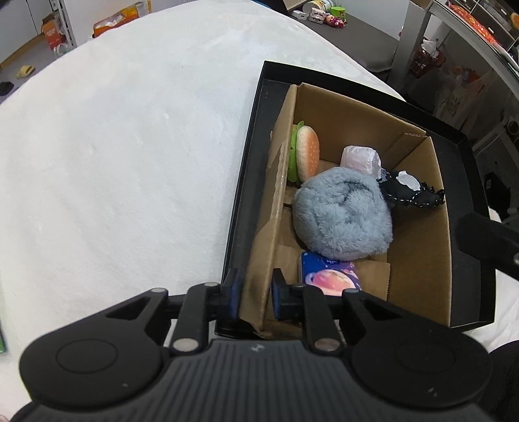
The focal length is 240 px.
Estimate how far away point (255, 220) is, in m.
0.236
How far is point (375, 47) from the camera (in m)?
0.505
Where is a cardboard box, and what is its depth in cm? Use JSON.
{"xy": [413, 276], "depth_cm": 18.2}
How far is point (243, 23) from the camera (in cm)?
38.9
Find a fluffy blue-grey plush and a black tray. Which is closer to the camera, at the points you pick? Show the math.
Fluffy blue-grey plush: at (341, 214), depth ≈ 17.9 cm
Black tray: at (269, 91), depth ≈ 30.7 cm
Comparison: 17.9 < 30.7
Closer: fluffy blue-grey plush
